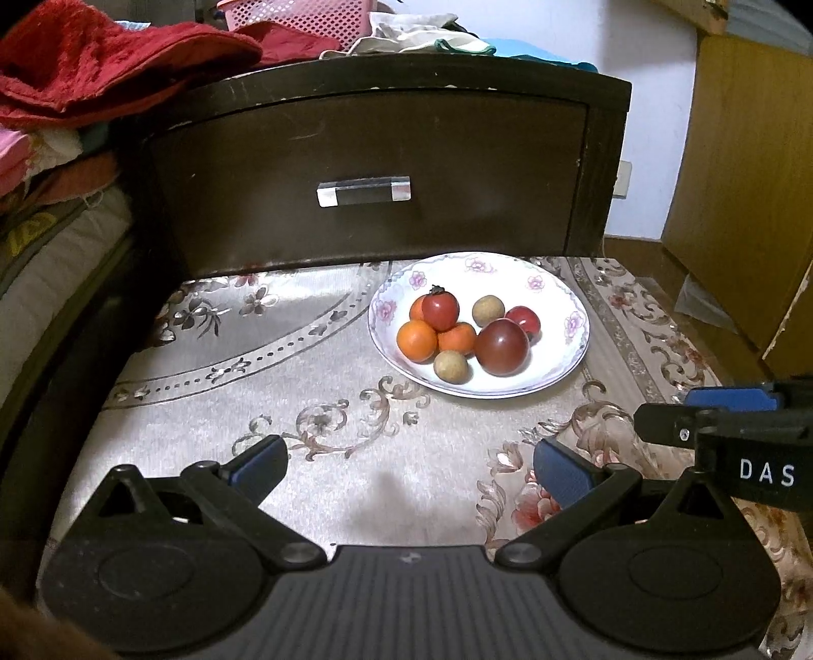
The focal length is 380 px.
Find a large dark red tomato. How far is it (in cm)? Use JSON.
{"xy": [441, 308], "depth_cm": 27.9}
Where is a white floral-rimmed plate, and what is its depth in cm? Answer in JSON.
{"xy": [472, 275], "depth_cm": 35.9}
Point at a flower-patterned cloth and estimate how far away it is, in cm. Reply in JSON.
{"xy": [394, 461], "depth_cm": 24.2}
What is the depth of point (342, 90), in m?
0.272
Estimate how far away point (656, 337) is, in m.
0.308
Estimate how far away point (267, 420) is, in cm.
26.7
